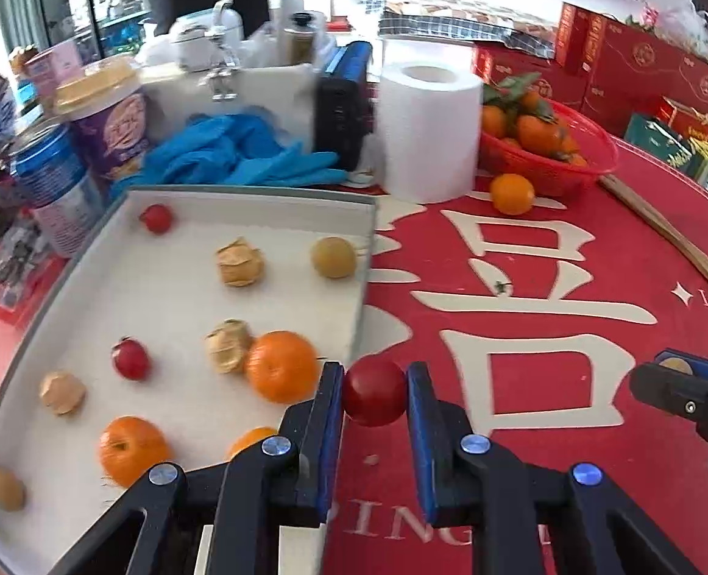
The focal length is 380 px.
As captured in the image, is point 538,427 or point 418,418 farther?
point 538,427

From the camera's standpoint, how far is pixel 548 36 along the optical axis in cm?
118.2

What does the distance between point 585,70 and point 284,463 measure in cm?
163.3

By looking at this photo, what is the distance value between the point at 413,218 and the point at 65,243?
291mm

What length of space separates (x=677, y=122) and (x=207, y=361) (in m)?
1.695

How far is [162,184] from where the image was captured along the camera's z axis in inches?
11.06

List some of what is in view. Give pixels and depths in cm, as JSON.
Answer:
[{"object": "red tabletop", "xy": [565, 352], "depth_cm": 20.2}, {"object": "white tray", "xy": [169, 303], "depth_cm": 22.8}, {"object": "small red fruit", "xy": [375, 391], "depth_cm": 10.7}]

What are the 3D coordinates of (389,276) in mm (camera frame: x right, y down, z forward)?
(23, -7, 244)

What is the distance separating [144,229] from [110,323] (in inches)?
3.70

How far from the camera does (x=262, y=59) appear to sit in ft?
0.840

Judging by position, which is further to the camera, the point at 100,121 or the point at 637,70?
the point at 637,70

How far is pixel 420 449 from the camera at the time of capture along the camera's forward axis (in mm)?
82

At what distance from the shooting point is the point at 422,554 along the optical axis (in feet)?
0.449

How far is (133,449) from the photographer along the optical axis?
0.137 meters

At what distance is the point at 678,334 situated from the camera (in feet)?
0.666

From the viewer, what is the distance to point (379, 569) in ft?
0.436

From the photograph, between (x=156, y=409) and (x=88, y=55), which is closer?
(x=156, y=409)

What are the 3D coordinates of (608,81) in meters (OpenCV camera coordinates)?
(0.966, -0.788, 1.027)
